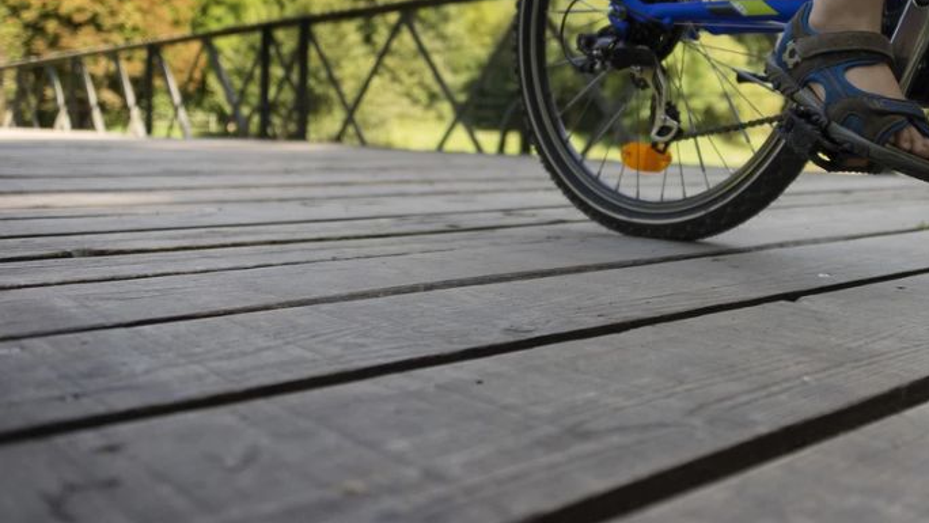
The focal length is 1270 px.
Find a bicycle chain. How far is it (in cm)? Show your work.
Position in the image: (728, 128)
Edge pixels: (668, 143), (784, 117)
Size in the image = √((784 - 668)² + (143 - 117)²) = 119 px
Physical size ≈ 12.1 cm
Distance from the camera = focal length × physical size / size in the image = 1270 × 12.1 / 119 = 129.1 cm
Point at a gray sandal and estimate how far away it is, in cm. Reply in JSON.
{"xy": [845, 103], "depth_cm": 112.3}
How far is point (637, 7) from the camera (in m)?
1.486
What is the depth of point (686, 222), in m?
1.402
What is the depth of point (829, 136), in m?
1.138
